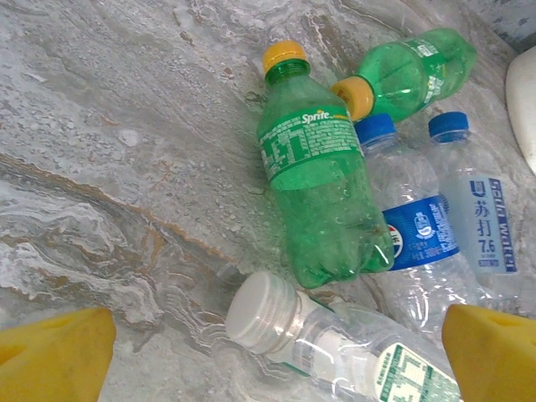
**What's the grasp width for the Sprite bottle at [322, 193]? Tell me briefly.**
Maybe 5.7cm.

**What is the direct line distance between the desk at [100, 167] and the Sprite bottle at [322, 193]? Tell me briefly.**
Roughly 12.2cm.

